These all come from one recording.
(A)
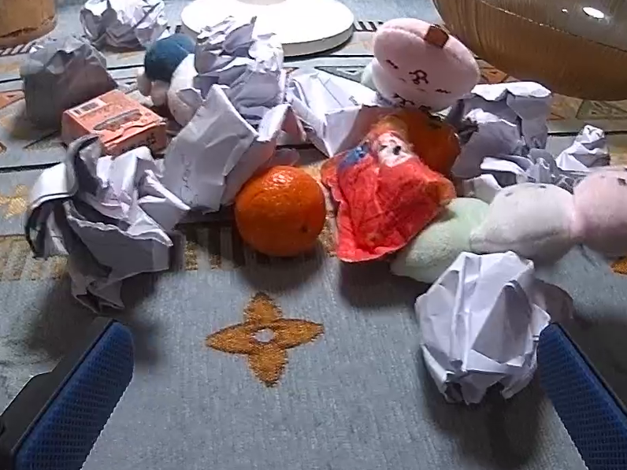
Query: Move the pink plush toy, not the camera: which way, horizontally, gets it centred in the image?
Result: left
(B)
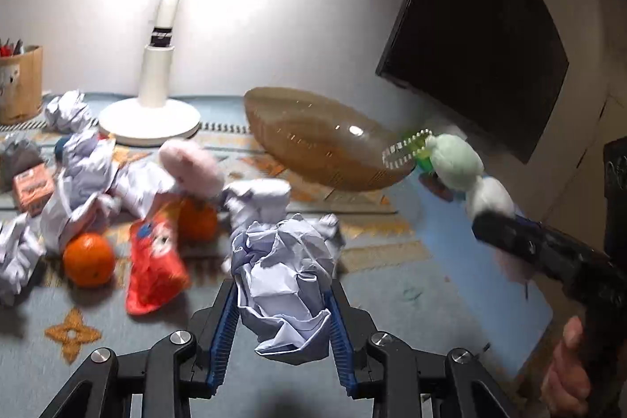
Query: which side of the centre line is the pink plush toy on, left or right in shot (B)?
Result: left
